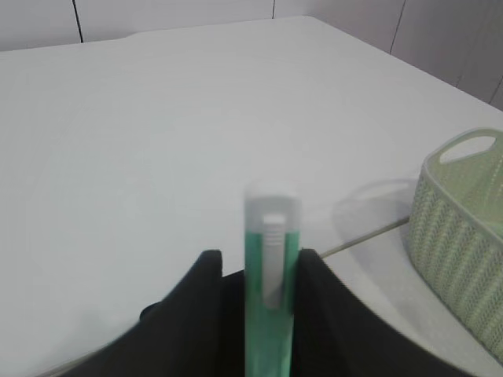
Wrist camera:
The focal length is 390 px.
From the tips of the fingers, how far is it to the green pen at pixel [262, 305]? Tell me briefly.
9 mm, roughly.
